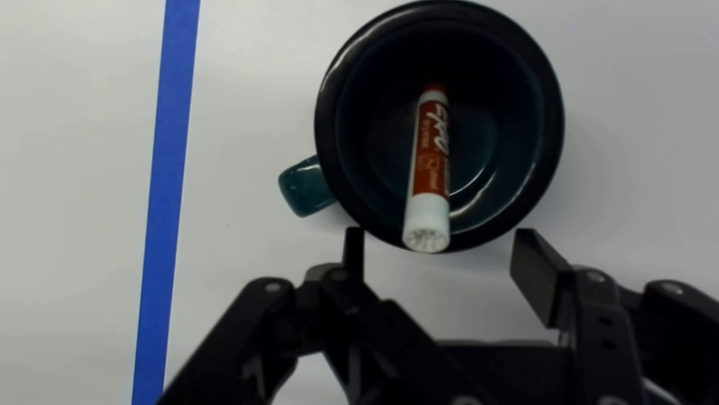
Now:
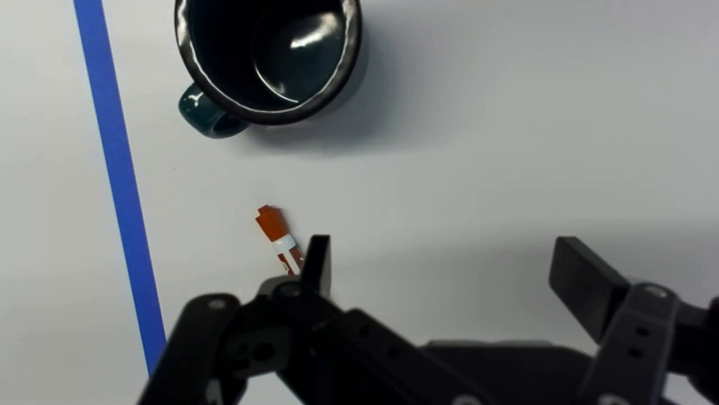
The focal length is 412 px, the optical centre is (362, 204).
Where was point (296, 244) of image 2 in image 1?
hidden
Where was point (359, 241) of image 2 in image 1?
hidden
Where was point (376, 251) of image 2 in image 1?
hidden
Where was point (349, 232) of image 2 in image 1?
hidden
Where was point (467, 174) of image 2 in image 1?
hidden
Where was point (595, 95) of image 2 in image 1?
out of view
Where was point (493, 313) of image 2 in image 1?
out of view
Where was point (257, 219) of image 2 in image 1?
hidden
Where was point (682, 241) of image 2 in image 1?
out of view
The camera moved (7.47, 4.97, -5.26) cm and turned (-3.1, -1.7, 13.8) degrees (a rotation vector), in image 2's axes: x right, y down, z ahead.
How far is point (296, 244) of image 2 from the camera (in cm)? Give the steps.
Match in image 1: hidden, so can't triangulate
Depth by eye ≈ 34.1 cm
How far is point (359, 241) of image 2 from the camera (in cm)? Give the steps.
Match in image 1: hidden, so can't triangulate
Depth by eye ≈ 33.4 cm
